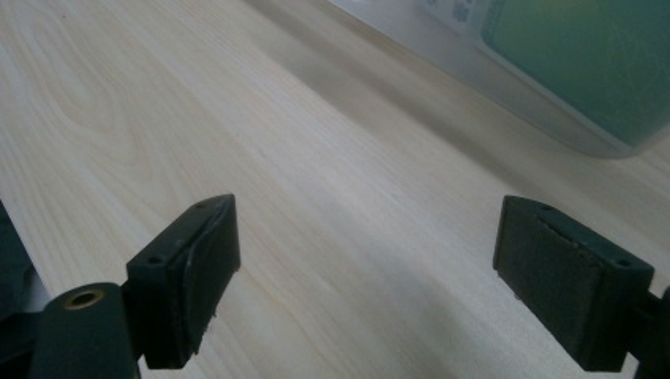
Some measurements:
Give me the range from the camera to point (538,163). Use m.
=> 0.163 m
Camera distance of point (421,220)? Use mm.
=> 155 mm
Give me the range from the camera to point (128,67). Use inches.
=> 8.5 in
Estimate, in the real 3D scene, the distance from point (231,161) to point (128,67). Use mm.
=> 106 mm
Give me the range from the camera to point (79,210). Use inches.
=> 6.8 in
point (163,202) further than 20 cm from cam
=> no
